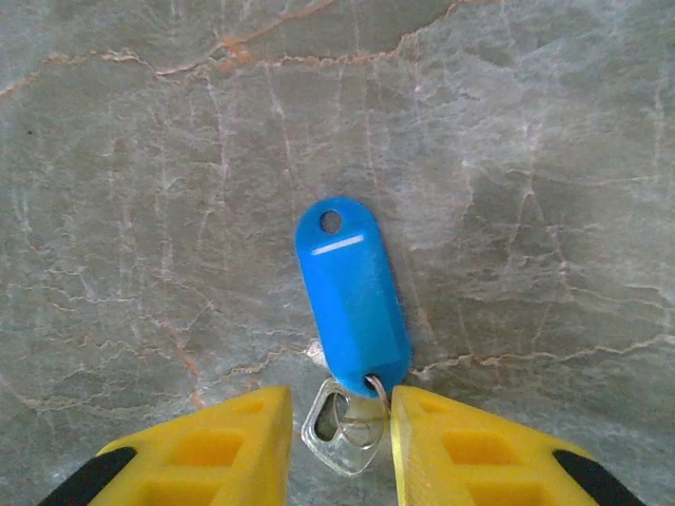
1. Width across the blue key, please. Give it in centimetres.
2.0 cm
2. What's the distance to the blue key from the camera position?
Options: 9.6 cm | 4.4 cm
9.6 cm
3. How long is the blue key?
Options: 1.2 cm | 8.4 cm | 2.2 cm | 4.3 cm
4.3 cm
